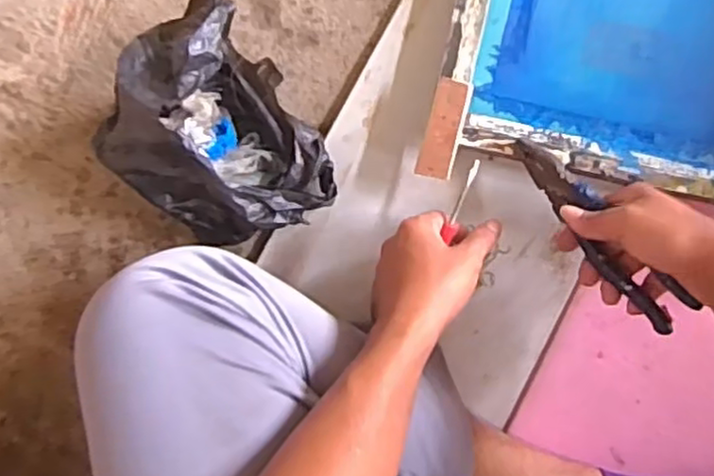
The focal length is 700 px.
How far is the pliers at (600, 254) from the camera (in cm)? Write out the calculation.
Edges: (512, 147), (672, 322)
Physical span across the line of sight ≈ 19.5 cm
Apparent span = sqrt((672 - 512)^2 + (322 - 147)^2) = 237 px
Depth = focal length * physical span / apparent span = 700 * 19.5 / 237 = 57.6 cm
